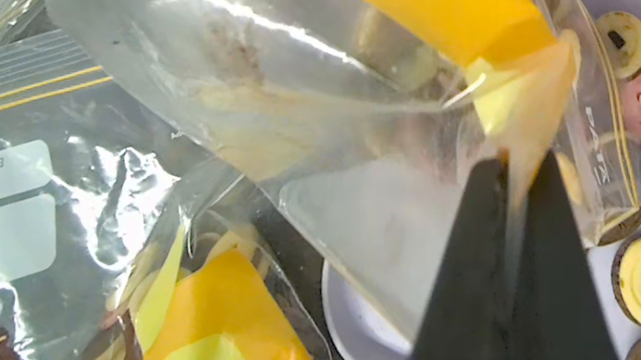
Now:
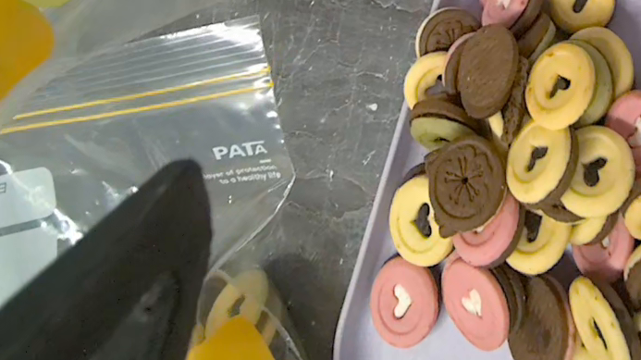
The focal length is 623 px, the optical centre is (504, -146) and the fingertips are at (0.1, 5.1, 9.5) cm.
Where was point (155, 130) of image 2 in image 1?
[145, 91]
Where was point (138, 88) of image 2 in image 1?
[127, 54]
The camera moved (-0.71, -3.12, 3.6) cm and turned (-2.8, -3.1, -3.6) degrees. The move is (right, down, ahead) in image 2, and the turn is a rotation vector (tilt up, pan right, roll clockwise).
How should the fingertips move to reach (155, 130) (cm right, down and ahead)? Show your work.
Match in image 1: (145, 91)
Lens distortion: small
With the camera's turn undone = (145, 91) rotated by (2.8, 3.1, 3.6) degrees = (181, 30)
Parallax in y = 30 − 130 = -100 px
Pixels from centre = 30 − (-146) = 176 px
Depth = (focal length × move down − pixels from centre × move ahead) / parallax = (623 × (-3.12) − 176 × 3.6) / (-100) = (-1943.76 − 633.6) / (-100) = -2577.36 / (-100) = 25.8 cm
Right of the camera ≈ -14.5 cm
Down from the camera ≈ 10.6 cm
Offset = (right, down, depth) − fingertips = (-14.5, 10.6, 25.8) − (0.1, 5.1, 9.5) = (-14.6, 5.5, 16.3) cm
Would closing now pinch that exact spot? no
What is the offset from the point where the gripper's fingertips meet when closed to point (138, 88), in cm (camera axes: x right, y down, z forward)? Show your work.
Match in image 1: (127, 54)
Lens distortion: small
With the camera's turn undone = (127, 54) rotated by (2.8, 3.1, 3.6) degrees = (166, -6)
Parallax in y = -6 − 88 = -94 px
Pixels from centre = -6 − (-146) = 140 px
Depth = (focal length × move down − pixels from centre × move ahead) / parallax = (623 × (-3.12) − 140 × 3.6) / (-94) = (-1943.76 − 504) / (-94) = -2447.76 / (-94) = 26.0 cm
Right of the camera ≈ -15.3 cm
Down from the camera ≈ 9.1 cm
Offset = (right, down, depth) − fingertips = (-15.3, 9.1, 26.0) − (0.1, 5.1, 9.5) = (-15.4, 4.0, 16.5) cm
Would closing now pinch that exact spot? no
